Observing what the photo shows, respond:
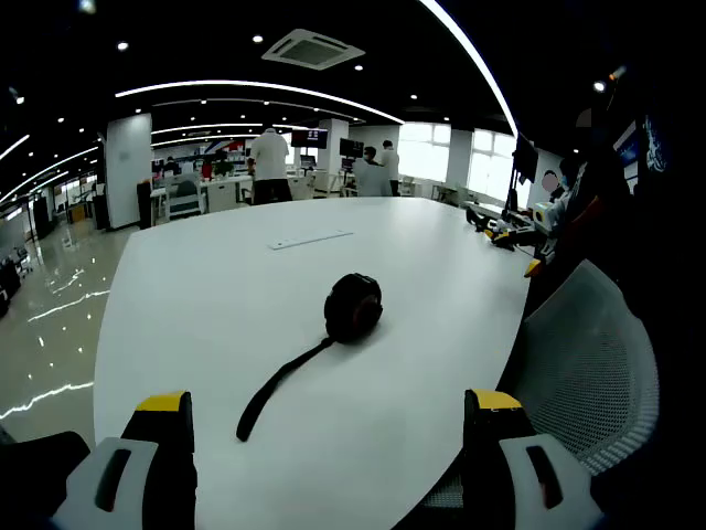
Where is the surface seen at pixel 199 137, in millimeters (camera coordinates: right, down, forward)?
(-4525, -4485, 5383)

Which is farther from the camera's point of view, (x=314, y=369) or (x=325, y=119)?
(x=325, y=119)

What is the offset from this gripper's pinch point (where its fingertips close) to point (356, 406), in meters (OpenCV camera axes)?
(0.013, 0.083, 0.116)

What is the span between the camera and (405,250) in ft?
2.132

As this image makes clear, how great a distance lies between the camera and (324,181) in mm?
5409

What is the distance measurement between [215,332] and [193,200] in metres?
3.409

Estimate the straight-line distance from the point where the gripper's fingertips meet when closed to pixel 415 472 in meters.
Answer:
0.152

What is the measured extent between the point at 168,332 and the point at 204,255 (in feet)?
0.999

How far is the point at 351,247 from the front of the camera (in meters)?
0.636

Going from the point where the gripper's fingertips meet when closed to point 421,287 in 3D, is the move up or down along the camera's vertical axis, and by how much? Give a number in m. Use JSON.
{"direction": "up", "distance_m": 0.040}

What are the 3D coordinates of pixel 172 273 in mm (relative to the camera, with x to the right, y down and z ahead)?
(-406, -14, 455)

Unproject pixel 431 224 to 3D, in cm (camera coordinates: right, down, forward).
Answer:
(39.6, -23.9, 95.6)

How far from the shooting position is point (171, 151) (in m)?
5.093

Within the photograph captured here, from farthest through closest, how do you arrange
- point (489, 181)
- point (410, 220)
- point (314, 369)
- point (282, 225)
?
1. point (489, 181)
2. point (410, 220)
3. point (282, 225)
4. point (314, 369)

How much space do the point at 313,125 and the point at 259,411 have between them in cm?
797.6

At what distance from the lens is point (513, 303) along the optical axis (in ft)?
1.419

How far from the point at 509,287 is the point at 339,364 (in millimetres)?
498

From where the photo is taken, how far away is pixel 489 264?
0.623 m

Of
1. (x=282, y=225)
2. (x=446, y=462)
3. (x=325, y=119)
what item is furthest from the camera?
(x=325, y=119)

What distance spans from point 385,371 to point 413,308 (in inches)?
6.25

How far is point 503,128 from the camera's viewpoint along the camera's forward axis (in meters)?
4.009

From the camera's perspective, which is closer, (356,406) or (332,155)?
(356,406)

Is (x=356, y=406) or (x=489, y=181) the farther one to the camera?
(x=489, y=181)

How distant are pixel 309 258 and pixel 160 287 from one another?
0.361 m

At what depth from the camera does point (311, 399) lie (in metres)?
0.237

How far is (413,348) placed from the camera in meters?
0.316

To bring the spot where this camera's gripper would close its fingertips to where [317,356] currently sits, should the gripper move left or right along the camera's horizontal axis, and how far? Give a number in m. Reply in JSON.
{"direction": "left", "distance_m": 0.036}
